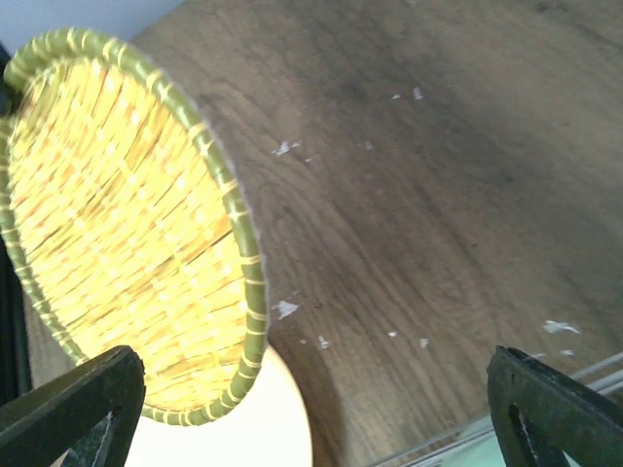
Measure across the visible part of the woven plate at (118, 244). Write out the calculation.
Physical size ≈ 16.7 cm
Edges: (38, 36), (215, 419)
Apparent size = sqrt((215 - 38)^2 + (419 - 36)^2) = 422 px
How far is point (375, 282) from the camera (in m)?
0.302
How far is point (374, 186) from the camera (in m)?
0.337
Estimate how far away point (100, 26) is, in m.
0.580
